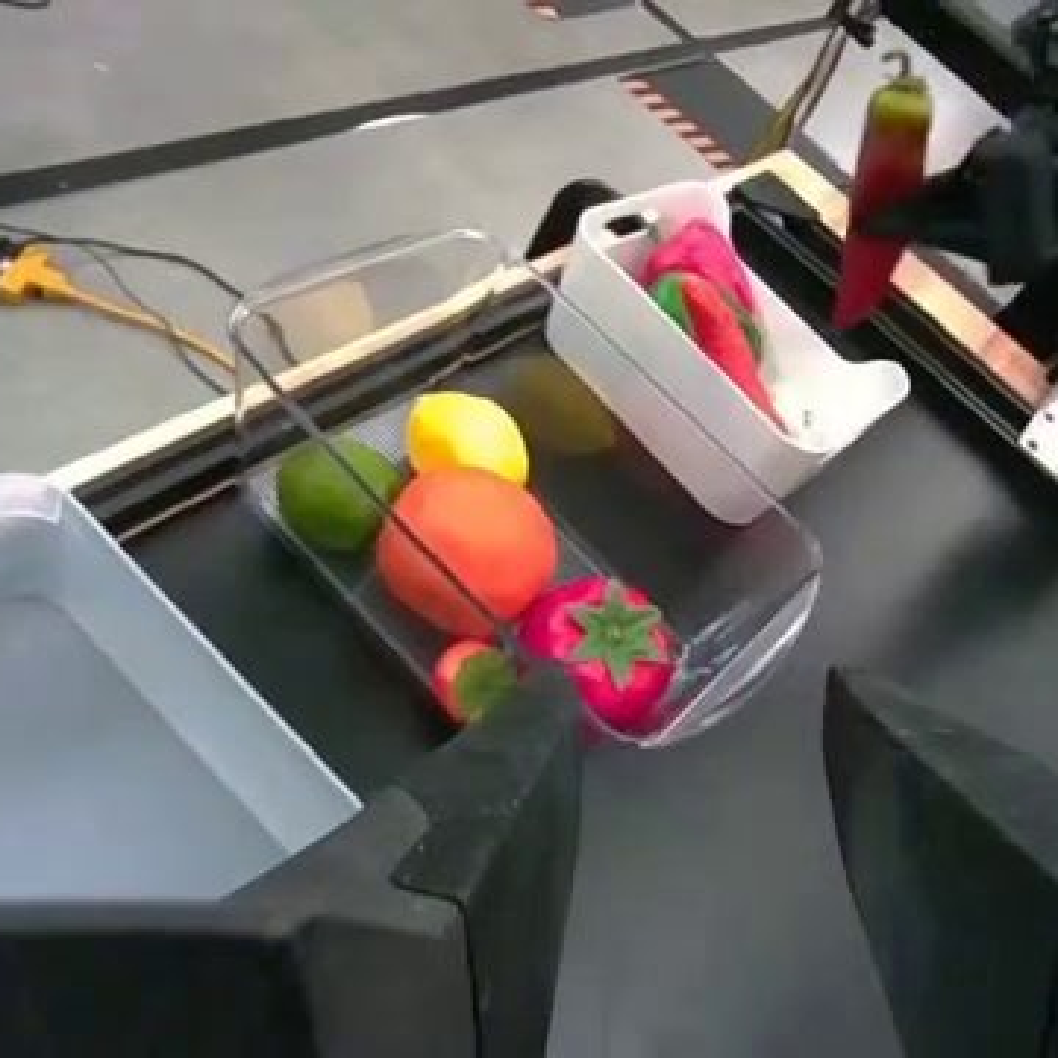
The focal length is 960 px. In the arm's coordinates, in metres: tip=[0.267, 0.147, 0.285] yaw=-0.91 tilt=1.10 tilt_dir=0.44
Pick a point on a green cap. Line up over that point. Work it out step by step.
Green cap: pixel (612, 648)
Spot straight below the gripper: below the image
Offset right in the image ≈ 0.081 m
Offset up in the image ≈ 0.164 m
Image right, in the arm's axes = (cos(yaw), sin(yaw)) = (cos(-0.91), sin(-0.91)) = (0.614, -0.790)
Image up, in the arm's axes = (-sin(yaw), cos(yaw)) = (0.790, 0.614)
Move = offset right * image right + offset up * image up = 0.081 * (0.614, -0.790) + 0.164 * (0.790, 0.614) = (0.179, 0.037) m
New position = tip + move = (0.267, 0.147) + (0.179, 0.037) = (0.446, 0.184) m
Distance to move = sqrt(0.179^2 + 0.037^2) = 0.183 m
Lined up already (within 0.02 m)? 0.183 >= 0.02, so no
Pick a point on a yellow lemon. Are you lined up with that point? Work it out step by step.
Yellow lemon: pixel (465, 442)
Spot straight below the gripper: below the image
Offset right in the image ≈ 0.010 m
Offset up in the image ≈ 0.269 m
Image right, in the arm's axes = (cos(yaw), sin(yaw)) = (cos(-0.91), sin(-0.91)) = (0.614, -0.790)
Image up, in the arm's axes = (-sin(yaw), cos(yaw)) = (0.790, 0.614)
Move = offset right * image right + offset up * image up = 0.010 * (0.614, -0.790) + 0.269 * (0.790, 0.614) = (0.219, 0.157) m
New position = tip + move = (0.267, 0.147) + (0.219, 0.157) = (0.486, 0.304) m
Distance to move = sqrt(0.219^2 + 0.157^2) = 0.269 m
Lined up (within 0.02 m)? 0.269 >= 0.02, so no
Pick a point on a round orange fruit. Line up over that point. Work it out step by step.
Round orange fruit: pixel (465, 542)
Spot straight below the gripper: below the image
Offset right in the image ≈ 0.013 m
Offset up in the image ≈ 0.195 m
Image right, in the arm's axes = (cos(yaw), sin(yaw)) = (cos(-0.91), sin(-0.91)) = (0.614, -0.790)
Image up, in the arm's axes = (-sin(yaw), cos(yaw)) = (0.790, 0.614)
Move = offset right * image right + offset up * image up = 0.013 * (0.614, -0.790) + 0.195 * (0.790, 0.614) = (0.162, 0.109) m
New position = tip + move = (0.267, 0.147) + (0.162, 0.109) = (0.429, 0.256) m
Distance to move = sqrt(0.162^2 + 0.109^2) = 0.195 m
Lined up already (within 0.02 m)? 0.195 >= 0.02, so no
